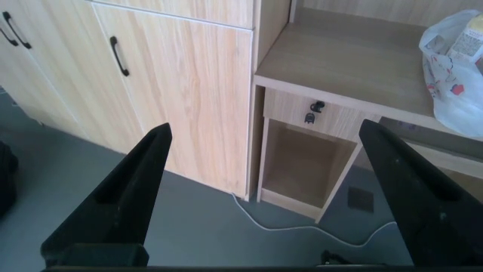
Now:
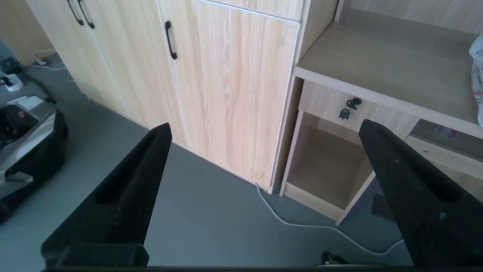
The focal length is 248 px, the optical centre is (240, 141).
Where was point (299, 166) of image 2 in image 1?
[273, 170]
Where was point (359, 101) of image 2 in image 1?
[322, 104]
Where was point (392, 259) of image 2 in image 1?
[372, 249]
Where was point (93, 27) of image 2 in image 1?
[30, 47]
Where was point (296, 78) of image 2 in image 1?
[257, 86]
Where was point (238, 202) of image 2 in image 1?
[215, 214]
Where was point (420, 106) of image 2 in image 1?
[380, 104]
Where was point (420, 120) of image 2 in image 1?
[382, 118]
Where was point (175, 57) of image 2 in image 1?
[127, 74]
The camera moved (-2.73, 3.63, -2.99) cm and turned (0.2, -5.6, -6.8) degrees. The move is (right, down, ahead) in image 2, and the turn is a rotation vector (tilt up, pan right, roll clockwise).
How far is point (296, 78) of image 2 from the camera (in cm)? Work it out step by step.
Same point in image 1: (257, 86)
Lens distortion: small
With the camera's turn undone = (257, 86) rotated by (-0.2, 5.6, 6.8) degrees = (288, 90)
Shift in y = 90 − 78 = 12 px
Pixels from centre = 90 − 141 = -51 px
Depth = (focal length × move down − pixels from centre × move ahead) ÷ shift = (248 × 3.63 − (-51) × (-2.99)) ÷ 12 = (900.24 − 152.49) ÷ 12 = 747.75 ÷ 12 = 62.3 cm
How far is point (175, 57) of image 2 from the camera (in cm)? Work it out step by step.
Same point in image 1: (127, 74)
Lens distortion: small
With the camera's turn undone = (127, 74) rotated by (-0.2, 5.6, 6.8) degrees = (163, 66)
Shift in x = 163 − 175 = -12 px
Pixels from centre = 163 − 240 = -77 px
Depth = (focal length × move right − pixels from centre × move ahead) ÷ shift = (248 × (-2.73) − (-77) × (-2.99)) ÷ (-12) = (-677.04 − 230.23) ÷ (-12) = -907.27 ÷ (-12) = 75.6 cm
